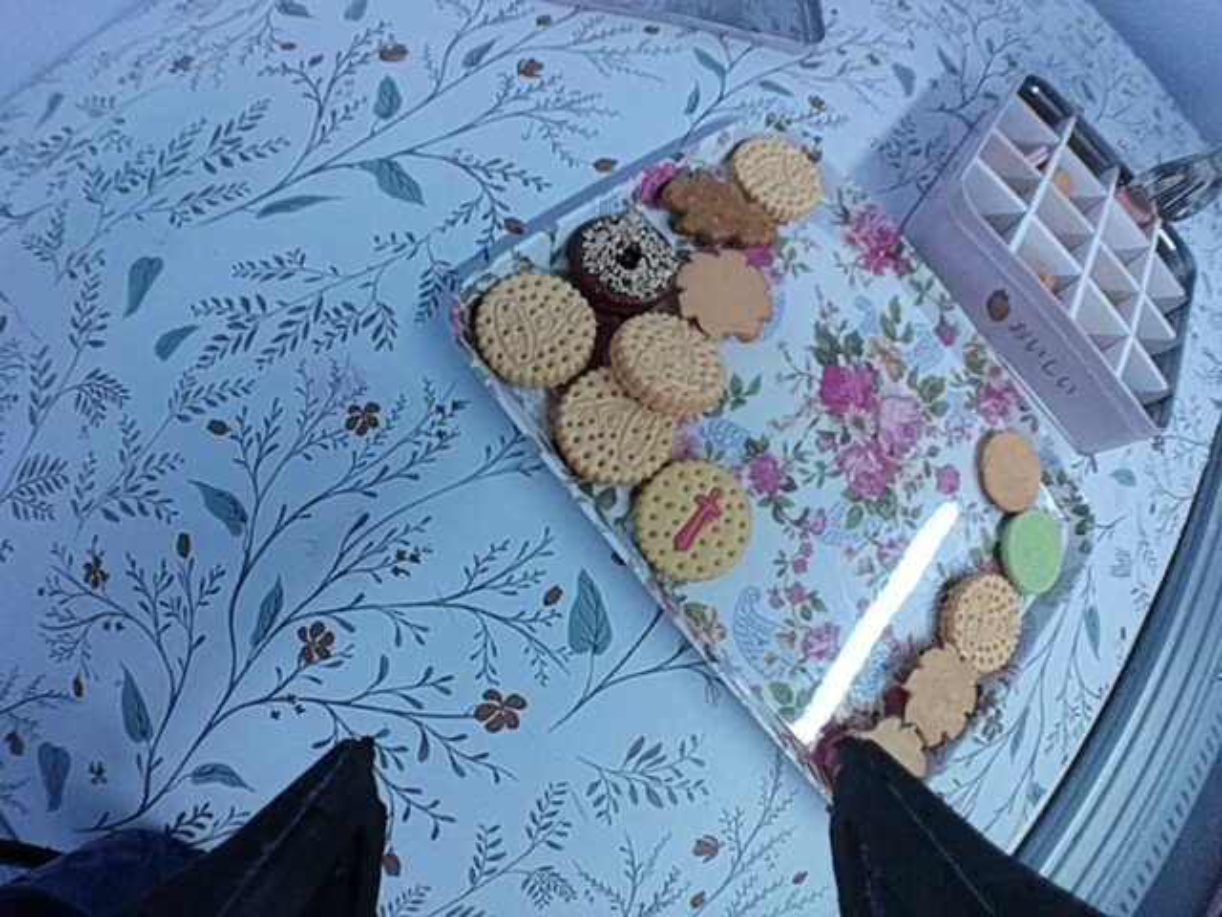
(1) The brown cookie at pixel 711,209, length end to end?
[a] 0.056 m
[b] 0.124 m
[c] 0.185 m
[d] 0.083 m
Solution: a
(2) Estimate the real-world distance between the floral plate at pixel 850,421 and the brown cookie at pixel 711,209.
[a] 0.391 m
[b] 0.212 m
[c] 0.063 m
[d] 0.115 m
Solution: d
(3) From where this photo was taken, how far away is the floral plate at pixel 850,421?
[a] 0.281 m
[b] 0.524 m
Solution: a
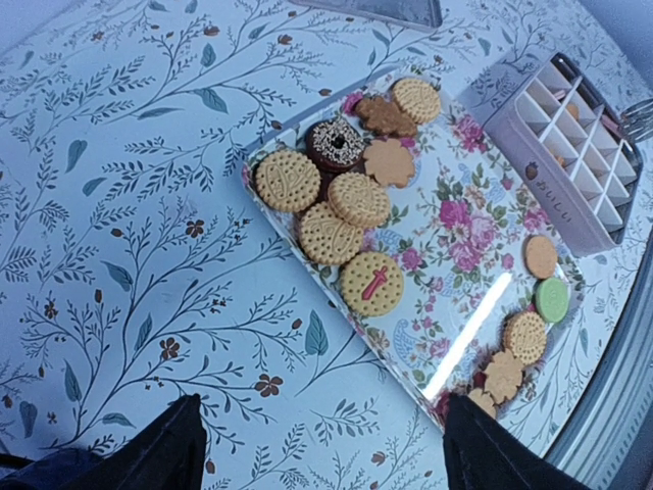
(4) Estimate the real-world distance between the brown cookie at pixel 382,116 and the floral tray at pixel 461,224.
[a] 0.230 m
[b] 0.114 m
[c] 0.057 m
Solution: b
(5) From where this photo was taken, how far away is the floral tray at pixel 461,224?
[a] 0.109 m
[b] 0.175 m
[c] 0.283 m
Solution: c
